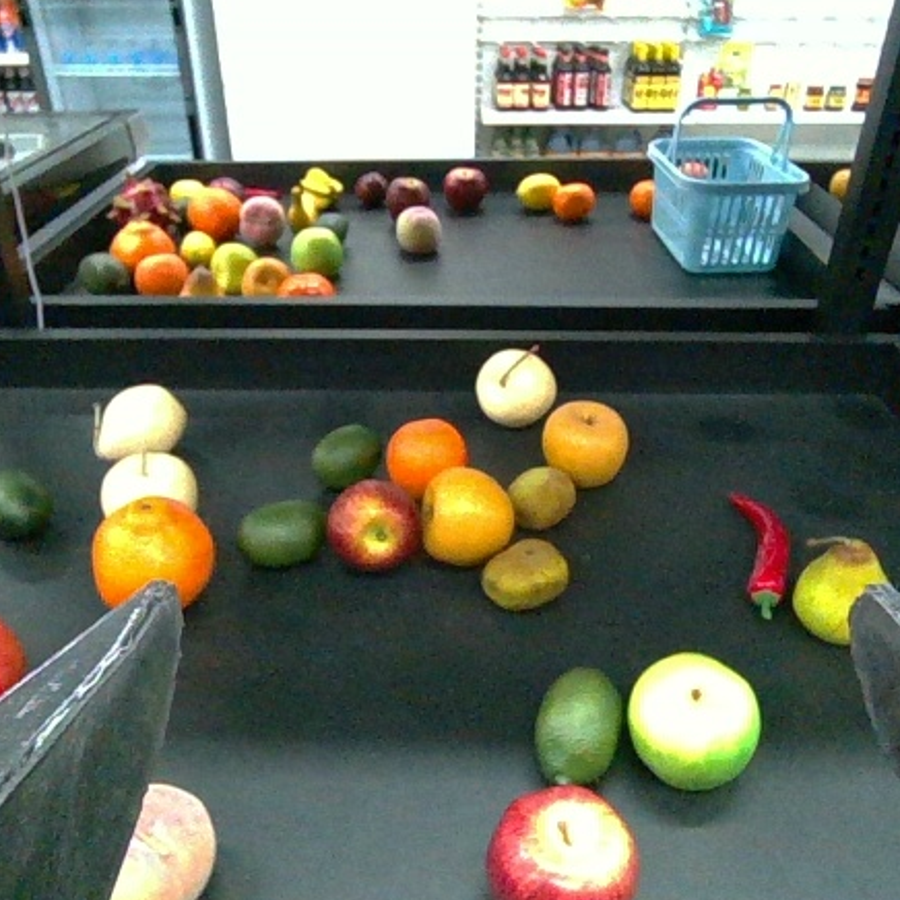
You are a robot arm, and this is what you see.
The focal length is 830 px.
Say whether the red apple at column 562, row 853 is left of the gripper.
no
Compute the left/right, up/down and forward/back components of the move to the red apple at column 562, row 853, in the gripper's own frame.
right by 5.6 cm, down by 34.4 cm, forward by 18.8 cm
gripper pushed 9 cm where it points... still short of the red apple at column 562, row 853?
yes
